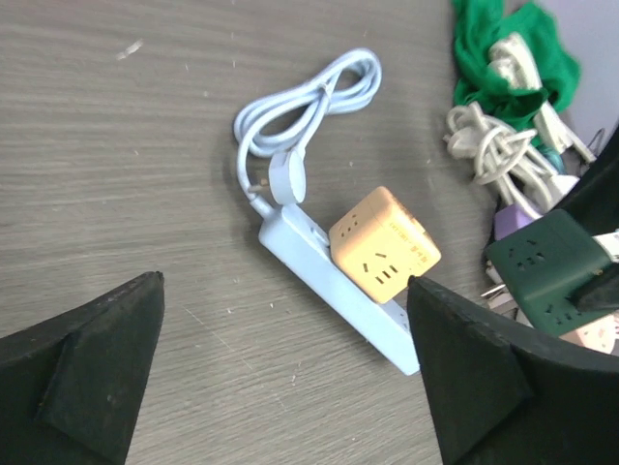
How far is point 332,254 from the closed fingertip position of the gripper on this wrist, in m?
0.148

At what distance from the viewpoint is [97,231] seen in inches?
10.21

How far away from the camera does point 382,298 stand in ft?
0.994

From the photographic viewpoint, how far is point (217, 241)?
30.2cm

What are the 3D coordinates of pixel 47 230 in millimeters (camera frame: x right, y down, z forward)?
(-158, -1, 244)

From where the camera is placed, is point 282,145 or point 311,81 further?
point 311,81

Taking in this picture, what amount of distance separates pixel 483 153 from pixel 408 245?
202 millimetres

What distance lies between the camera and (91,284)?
0.821ft

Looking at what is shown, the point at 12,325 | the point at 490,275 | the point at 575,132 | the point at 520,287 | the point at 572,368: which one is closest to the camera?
the point at 572,368

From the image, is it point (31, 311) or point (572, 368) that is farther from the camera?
point (31, 311)

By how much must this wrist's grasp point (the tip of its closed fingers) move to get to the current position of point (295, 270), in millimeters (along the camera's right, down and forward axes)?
(-2, 9, 153)

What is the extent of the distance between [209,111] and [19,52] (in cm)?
12.7

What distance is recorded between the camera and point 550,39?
62.5cm

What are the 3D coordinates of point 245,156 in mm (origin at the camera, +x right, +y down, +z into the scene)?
(-47, -55, 300)

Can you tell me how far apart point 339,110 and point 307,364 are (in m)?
0.229

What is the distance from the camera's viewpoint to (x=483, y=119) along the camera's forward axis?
442 mm

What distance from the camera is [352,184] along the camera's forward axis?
0.389 meters

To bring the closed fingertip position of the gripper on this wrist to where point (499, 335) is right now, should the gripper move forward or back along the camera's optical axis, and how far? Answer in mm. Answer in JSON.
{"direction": "back", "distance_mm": 58}

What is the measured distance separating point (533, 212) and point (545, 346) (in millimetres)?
426

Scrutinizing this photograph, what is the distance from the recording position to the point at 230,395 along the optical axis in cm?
28.2

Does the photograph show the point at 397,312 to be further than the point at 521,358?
Yes

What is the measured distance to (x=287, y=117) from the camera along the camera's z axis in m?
0.364

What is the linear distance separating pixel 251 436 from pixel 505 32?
54.8 cm

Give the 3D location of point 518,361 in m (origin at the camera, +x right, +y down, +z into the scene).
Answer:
(0.039, 0.024, 0.080)

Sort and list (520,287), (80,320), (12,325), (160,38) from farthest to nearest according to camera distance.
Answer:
(160,38) > (520,287) > (12,325) > (80,320)

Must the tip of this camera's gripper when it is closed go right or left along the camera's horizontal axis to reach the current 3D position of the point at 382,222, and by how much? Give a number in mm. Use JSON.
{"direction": "right", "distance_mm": 57}

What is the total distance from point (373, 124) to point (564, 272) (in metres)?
0.233
